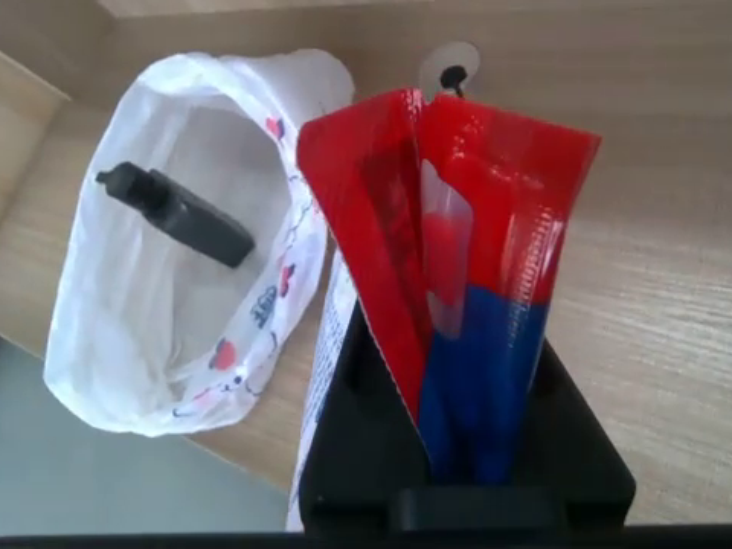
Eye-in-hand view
<question>How far away from the viewer does the surface at column 310, row 273 sit?</question>
<answer>About 15.6 inches</answer>
<question>Give the depth of the surface at column 240, row 418 relative to the camera.</question>
<answer>About 16.6 inches</answer>
<question>Can you tell me which is farther away, the surface at column 147, row 500 or the surface at column 72, row 35?</question>
<answer>The surface at column 147, row 500</answer>
